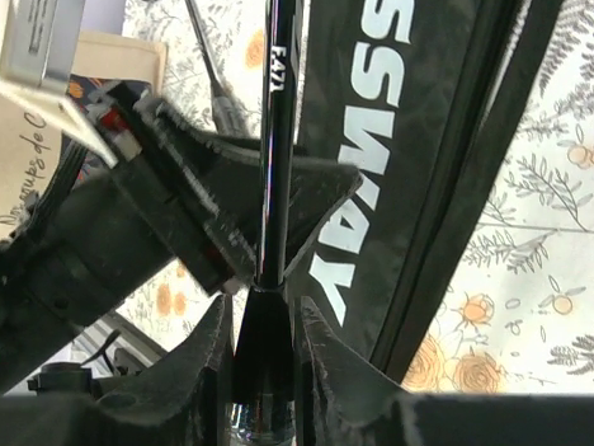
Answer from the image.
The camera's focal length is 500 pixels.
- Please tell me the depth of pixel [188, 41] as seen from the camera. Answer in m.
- About 0.59 m
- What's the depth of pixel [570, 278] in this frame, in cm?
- About 26 cm
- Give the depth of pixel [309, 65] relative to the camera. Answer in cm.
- About 42 cm
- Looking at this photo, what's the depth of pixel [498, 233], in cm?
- About 29 cm
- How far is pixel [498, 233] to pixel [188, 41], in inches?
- About 18 in
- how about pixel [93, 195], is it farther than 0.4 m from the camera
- No
